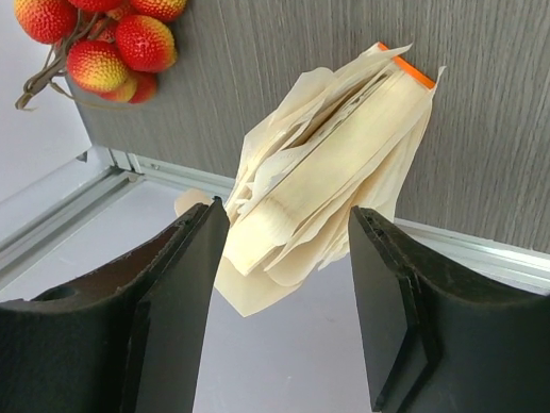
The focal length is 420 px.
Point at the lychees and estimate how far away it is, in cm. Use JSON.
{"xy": [98, 6], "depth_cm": 27.2}
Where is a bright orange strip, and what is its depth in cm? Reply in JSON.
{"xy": [413, 70], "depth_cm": 25.0}
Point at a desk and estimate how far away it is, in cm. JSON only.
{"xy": [539, 65], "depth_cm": 22.2}
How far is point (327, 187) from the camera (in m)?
0.202
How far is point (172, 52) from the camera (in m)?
0.300
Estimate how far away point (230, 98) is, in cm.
33.9
